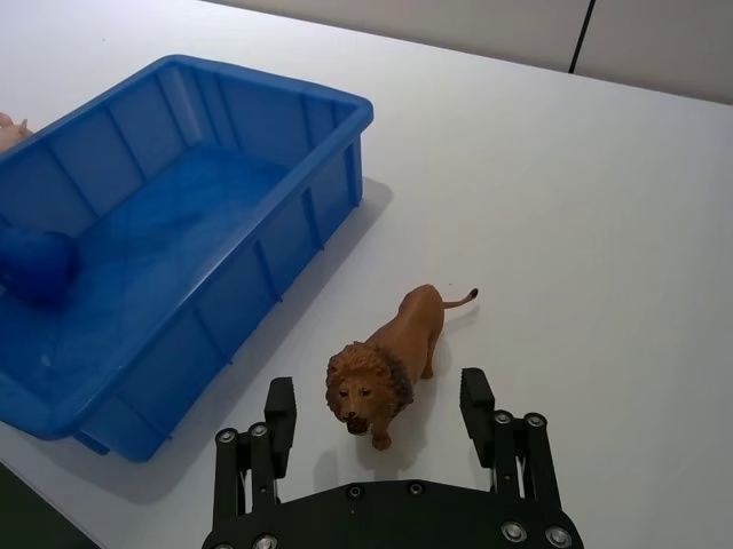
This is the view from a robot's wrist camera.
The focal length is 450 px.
> Has the box at (345, 113) got more than 400mm of space between it and the camera? True or false?
False
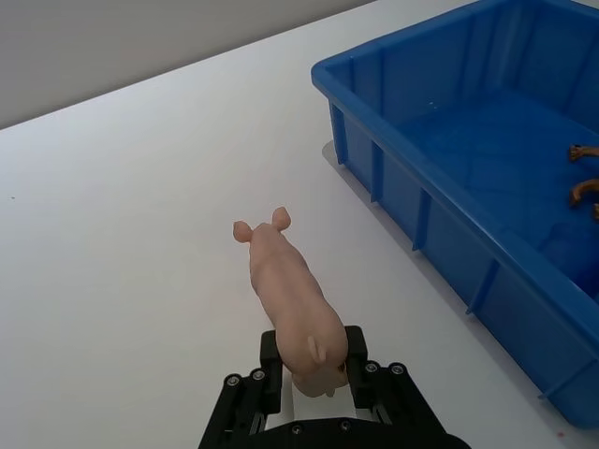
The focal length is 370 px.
> Has the smooth pink pig at (287, 295) got more than 70mm of space between it and the camera? True or false?
True
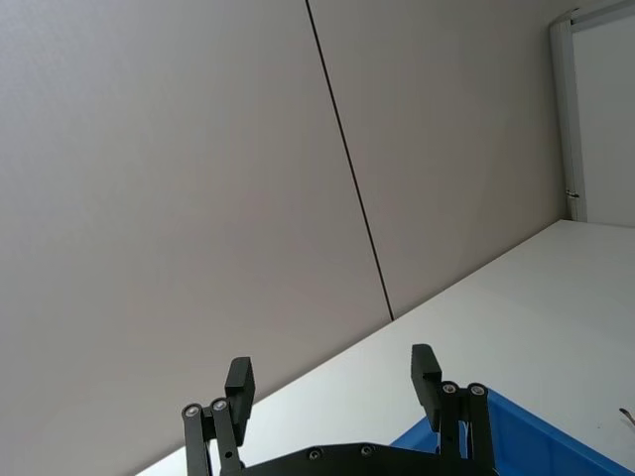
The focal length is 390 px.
> Has the box at (536, 445) got more than 200mm of space between it and the camera? True or false?
True
